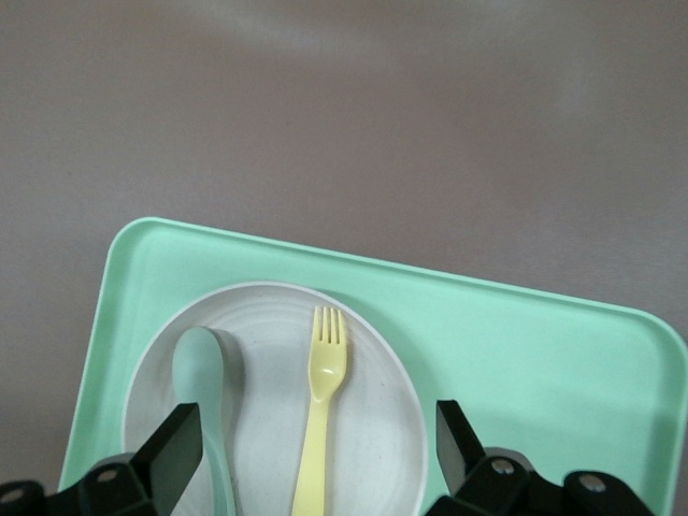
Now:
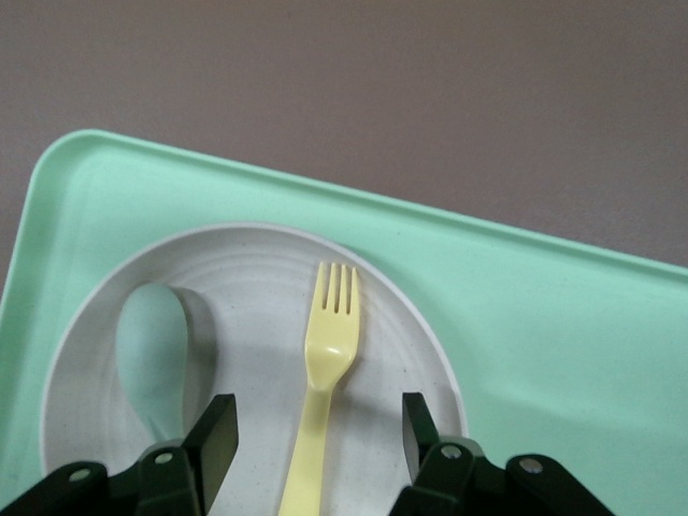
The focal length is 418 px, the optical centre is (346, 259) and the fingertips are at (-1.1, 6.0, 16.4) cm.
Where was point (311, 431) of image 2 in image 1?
[314, 433]
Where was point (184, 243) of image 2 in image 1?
[217, 297]
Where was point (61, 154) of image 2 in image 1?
[127, 235]
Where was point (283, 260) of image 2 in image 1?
[289, 306]
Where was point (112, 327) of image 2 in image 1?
[169, 360]
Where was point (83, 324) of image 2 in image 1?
[148, 359]
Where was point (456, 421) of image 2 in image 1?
[417, 420]
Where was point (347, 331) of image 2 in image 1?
[338, 356]
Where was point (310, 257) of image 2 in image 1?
[308, 303]
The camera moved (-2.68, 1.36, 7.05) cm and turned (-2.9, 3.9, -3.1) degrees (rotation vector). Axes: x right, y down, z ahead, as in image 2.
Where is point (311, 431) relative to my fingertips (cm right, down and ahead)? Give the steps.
Match in image 1: (314, 433)
Lens distortion: small
With the camera's turn undone = (314, 433) rotated by (2.9, -3.9, 3.1) degrees = (277, 407)
Disparity in x = 277 - 311 = -34 px
Pixels from centre = 277 - 346 = -69 px
Depth = (focal length × move right - pixels from centre × move ahead) / disparity = (418 × (-2.68) - (-69) × 7.05) / (-34) = (-1120.24 - (-486.45)) / (-34) = -633.79 / (-34) = 18.6 cm
Right of the camera = (x - centre x) × depth / focal length = (311 - 346) × 18.6 / 418 = -1.6 cm
Down from the camera = (y - centre y) × depth / focal length = (431 - 259) × 18.6 / 418 = 7.7 cm
Offset = (right, down, depth) - fingertips = (-1.6, 7.7, 18.6) - (-1.1, 6.0, 16.4) = (-0.5, 1.7, 2.2) cm
Would closing now pinch that exact spot? no
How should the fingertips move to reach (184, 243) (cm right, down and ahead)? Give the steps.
Match in image 1: (217, 297)
Lens distortion: small
With the camera's turn undone = (217, 297) rotated by (2.9, -3.9, 3.1) degrees = (184, 268)
Disparity in y = 268 - 243 = 25 px
Pixels from centre = 268 - 259 = 9 px
Depth = (focal length × move down - pixels from centre × move ahead) / disparity = (418 × 1.36 - 9 × 7.05) / 25 = (568.48 - 63.45) / 25 = 505.03 / 25 = 20.2 cm
Right of the camera = (x - centre x) × depth / focal length = (184 - 346) × 20.2 / 418 = -7.8 cm
Down from the camera = (y - centre y) × depth / focal length = (243 - 259) × 20.2 / 418 = -0.8 cm
Offset = (right, down, depth) - fingertips = (-7.8, -0.8, 20.2) - (-1.1, 6.0, 16.4) = (-6.7, -6.8, 3.8) cm
Would closing now pinch that exact spot? no
